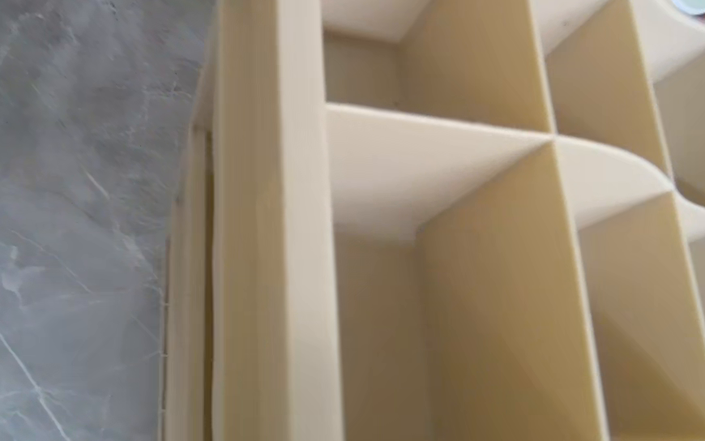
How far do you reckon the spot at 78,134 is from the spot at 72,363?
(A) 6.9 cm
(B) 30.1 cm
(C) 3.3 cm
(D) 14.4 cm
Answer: D
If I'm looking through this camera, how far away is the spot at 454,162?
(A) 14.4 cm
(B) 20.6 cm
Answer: A
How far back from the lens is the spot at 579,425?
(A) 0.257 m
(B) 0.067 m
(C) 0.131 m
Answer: C
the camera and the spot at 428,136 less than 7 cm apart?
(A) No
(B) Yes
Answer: A
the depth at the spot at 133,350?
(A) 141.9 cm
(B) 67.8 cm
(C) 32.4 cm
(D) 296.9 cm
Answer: C
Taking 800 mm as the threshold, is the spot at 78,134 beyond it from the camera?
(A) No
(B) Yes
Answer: A
